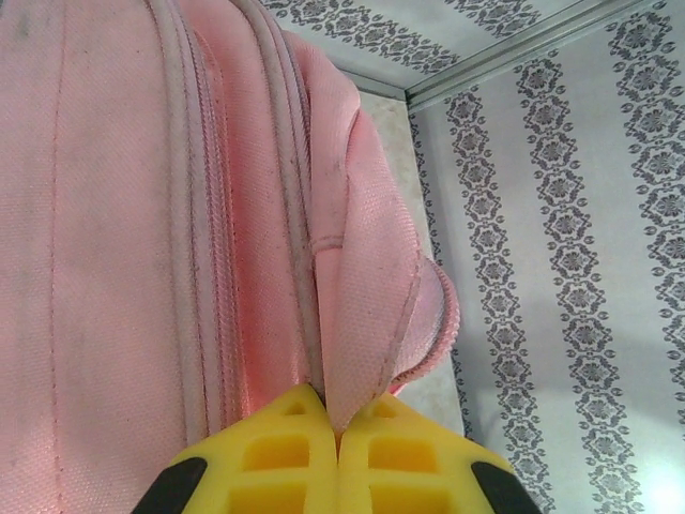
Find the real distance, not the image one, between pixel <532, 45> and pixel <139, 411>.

Straight line: 77.0 cm.

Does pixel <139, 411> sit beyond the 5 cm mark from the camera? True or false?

True.

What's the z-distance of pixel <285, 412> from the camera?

About 8.0 cm.

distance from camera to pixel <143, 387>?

10.0 cm from the camera.

